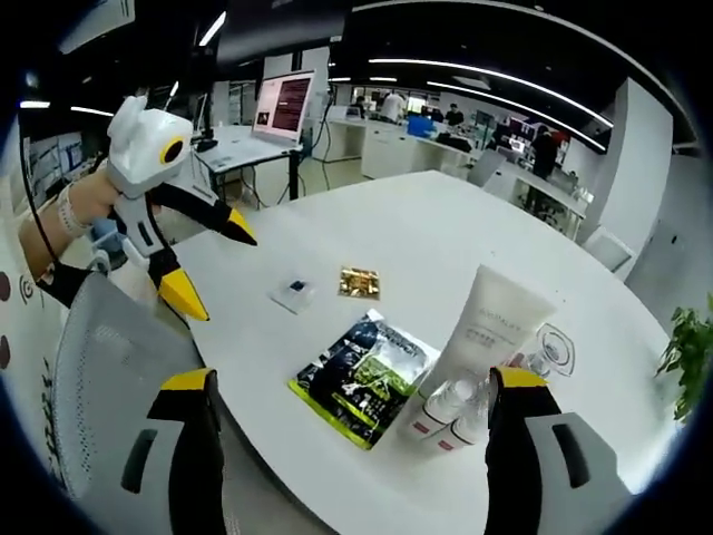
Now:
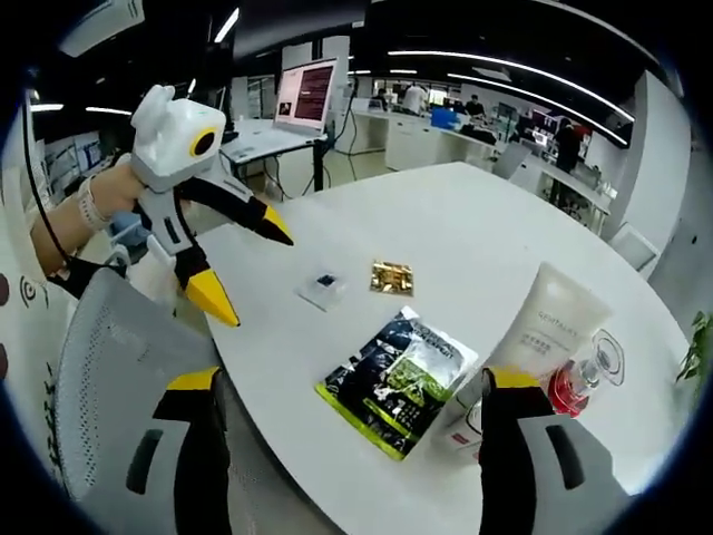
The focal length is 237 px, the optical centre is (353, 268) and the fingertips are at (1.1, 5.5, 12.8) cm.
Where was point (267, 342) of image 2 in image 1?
[243, 342]
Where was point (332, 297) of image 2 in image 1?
[303, 301]
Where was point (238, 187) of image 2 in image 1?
[205, 192]
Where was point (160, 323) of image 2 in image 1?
[145, 325]
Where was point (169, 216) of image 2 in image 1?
[142, 220]
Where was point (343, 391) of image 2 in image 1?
[314, 387]
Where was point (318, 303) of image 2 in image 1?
[289, 307]
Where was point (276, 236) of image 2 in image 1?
[241, 237]
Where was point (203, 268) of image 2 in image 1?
[174, 267]
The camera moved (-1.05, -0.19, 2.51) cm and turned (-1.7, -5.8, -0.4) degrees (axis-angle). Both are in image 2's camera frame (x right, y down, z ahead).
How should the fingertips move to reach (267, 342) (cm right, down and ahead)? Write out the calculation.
Match in image 1: (243, 342)
Lens distortion: too large to triangulate
Depth ≈ 26.4 cm
Right of the camera ≈ -10.4 cm
Down from the camera ≈ 9.0 cm
From the fingertips = (right, down, depth) − fingertips = (-10.4, 9.0, 26.4) − (1.1, 5.5, 12.8) = (-11.5, 3.5, 13.6) cm
Between the fingers? no
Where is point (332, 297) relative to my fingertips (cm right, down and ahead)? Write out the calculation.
Match in image 1: (303, 301)
Lens distortion: small
Without the rotation = (303, 301) rotated by (1.7, 5.8, 0.4) degrees = (328, 293)
Parallax in x = 328 − 332 = -4 px, too small to triangulate
Depth ≈ 32.4 cm
Right of the camera = (x − centre x) × depth ÷ focal length = (332 − 353) × 32.4 ÷ 237 = -2.9 cm
Down from the camera = (y − centre y) × depth ÷ focal length = (297 − 268) × 32.4 ÷ 237 = 4.0 cm
From the fingertips = (right, down, depth) − fingertips = (-2.9, 4.0, 32.4) − (1.1, 5.5, 12.8) = (-4.0, -1.5, 19.6) cm
Between the fingers? no
